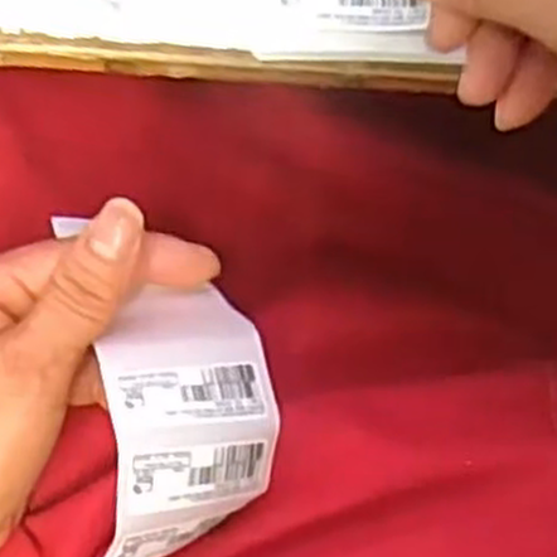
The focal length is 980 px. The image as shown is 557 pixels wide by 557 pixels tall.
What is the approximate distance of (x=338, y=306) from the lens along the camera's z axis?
0.402 metres

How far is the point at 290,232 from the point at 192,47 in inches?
4.98

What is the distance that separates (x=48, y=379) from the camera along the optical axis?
0.932 ft

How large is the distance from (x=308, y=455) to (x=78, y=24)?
0.153 m

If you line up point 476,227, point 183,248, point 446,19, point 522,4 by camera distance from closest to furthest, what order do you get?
point 522,4
point 446,19
point 183,248
point 476,227

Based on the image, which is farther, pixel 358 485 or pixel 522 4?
pixel 358 485

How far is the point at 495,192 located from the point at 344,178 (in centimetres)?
6.6

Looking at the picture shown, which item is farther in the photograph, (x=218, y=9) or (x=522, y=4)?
(x=218, y=9)

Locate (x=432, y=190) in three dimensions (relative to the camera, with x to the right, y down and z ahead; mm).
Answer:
(68, -38, 435)

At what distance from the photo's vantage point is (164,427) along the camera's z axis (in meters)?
0.279

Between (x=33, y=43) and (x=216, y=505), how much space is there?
153mm

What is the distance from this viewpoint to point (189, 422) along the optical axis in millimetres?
283

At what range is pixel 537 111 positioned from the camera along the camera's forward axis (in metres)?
0.285

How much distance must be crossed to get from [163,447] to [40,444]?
37mm

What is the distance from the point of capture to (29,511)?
32.9 centimetres

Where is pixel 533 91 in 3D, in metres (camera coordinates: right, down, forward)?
(0.073, -0.053, 0.285)

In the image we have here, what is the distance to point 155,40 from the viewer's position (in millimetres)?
312

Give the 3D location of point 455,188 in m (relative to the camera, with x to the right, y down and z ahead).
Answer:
(0.078, -0.039, 0.435)

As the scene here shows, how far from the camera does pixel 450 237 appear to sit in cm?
42.3

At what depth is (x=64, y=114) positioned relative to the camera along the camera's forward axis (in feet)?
1.355

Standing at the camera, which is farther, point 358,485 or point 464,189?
point 464,189

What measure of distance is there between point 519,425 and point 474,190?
139mm

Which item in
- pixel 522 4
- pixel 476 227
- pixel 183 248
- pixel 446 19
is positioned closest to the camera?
pixel 522 4
